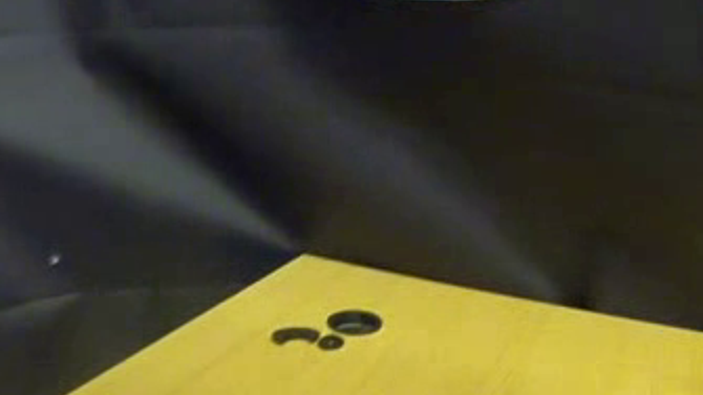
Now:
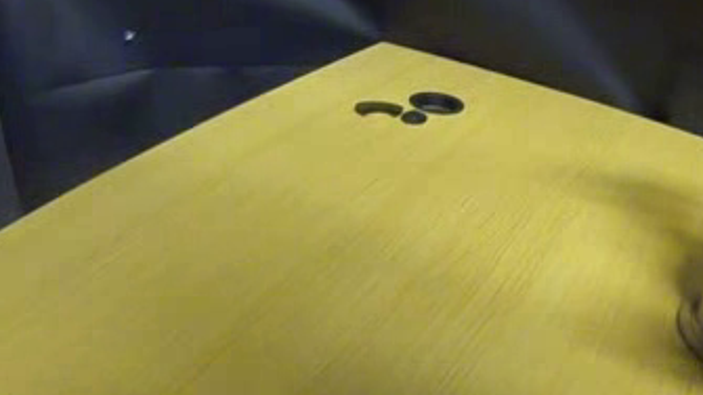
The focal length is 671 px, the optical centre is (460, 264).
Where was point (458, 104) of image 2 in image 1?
[377, 321]
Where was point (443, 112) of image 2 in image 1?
[363, 331]
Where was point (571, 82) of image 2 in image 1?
[490, 280]
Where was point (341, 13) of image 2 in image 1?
[257, 227]
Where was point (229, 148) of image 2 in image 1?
[149, 386]
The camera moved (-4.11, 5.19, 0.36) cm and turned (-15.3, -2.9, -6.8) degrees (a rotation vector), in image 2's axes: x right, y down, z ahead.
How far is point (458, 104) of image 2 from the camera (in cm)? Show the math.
Match in image 1: (377, 321)
Lens distortion: too large to triangulate
Depth by eye ~ 63.3 cm
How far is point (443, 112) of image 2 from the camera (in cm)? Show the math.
Match in image 1: (363, 331)
Lens distortion: too large to triangulate
Depth by eye ~ 61.2 cm
